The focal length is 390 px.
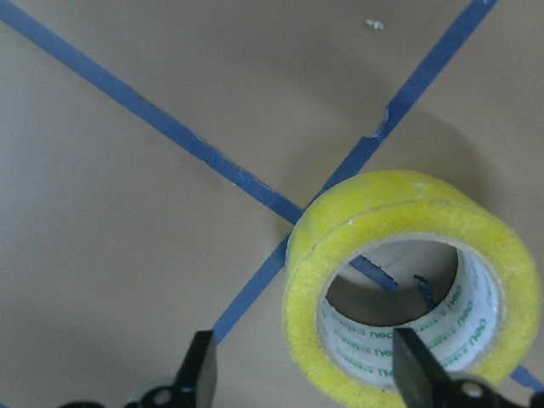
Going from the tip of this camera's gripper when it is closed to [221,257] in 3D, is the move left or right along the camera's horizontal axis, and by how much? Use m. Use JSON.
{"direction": "left", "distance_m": 0.042}

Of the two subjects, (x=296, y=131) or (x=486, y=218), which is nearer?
(x=486, y=218)

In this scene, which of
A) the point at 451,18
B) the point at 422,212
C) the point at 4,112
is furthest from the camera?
the point at 4,112

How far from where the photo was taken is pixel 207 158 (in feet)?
0.673

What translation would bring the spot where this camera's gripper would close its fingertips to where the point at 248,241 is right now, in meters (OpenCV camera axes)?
(-0.026, -0.037, 0.060)

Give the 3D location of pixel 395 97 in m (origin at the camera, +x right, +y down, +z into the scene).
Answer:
(0.059, -0.052, 0.189)

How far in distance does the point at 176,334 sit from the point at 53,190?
0.364ft

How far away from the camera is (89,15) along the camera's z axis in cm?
18.6

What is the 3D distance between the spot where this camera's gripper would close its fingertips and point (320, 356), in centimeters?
2.7

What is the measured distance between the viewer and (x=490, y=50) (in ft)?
0.591

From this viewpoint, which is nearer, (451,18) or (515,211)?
(451,18)

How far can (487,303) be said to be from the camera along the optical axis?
0.589ft

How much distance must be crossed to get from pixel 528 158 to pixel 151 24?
19.4cm

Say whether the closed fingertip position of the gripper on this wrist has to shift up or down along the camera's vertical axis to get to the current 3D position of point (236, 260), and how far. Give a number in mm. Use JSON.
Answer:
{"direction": "up", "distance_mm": 26}

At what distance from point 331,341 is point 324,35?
147 mm

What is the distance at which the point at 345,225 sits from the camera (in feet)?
0.530

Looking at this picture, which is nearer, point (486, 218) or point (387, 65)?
point (486, 218)

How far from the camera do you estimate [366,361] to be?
7.96 inches

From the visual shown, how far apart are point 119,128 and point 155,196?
1.57 inches

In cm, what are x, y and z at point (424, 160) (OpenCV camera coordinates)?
(7.6, -2.3, 19.9)

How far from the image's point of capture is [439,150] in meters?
0.197

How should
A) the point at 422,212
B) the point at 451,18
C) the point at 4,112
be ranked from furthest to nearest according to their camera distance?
the point at 4,112 > the point at 451,18 > the point at 422,212

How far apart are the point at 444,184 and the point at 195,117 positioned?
12.7 centimetres

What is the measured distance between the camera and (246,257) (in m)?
0.224

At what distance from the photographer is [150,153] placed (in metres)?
0.206

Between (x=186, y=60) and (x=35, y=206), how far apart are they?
0.120m

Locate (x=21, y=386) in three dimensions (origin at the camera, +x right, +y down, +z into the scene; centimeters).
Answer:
(-17.2, 12.4, 26.8)
